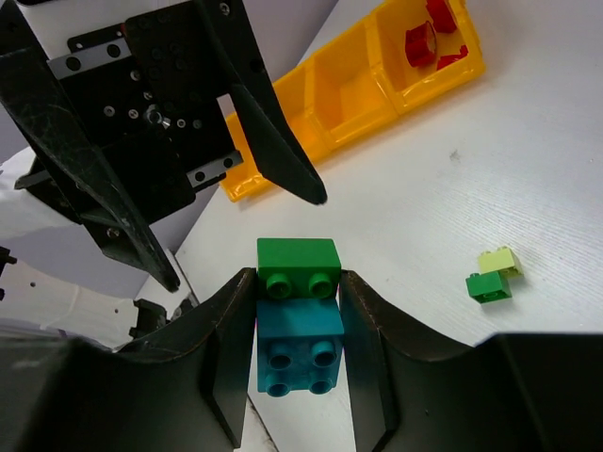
Depth-wise, of the green brick at 296,267 and the yellow-green brick at 503,261, the nearer is the green brick.
To fit around the green brick at 296,267, the fingers should spread 3.1 centimeters.
